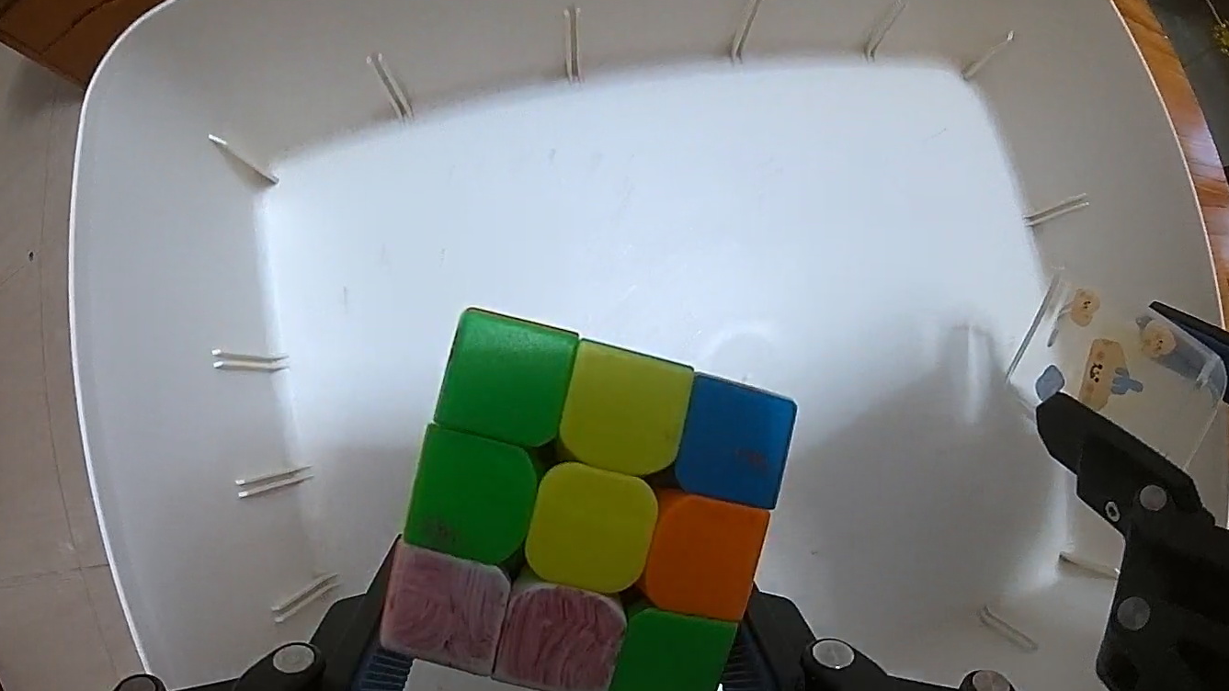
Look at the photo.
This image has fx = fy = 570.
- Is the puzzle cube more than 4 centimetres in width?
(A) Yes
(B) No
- B
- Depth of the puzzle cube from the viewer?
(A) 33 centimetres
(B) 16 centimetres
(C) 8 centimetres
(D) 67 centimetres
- C
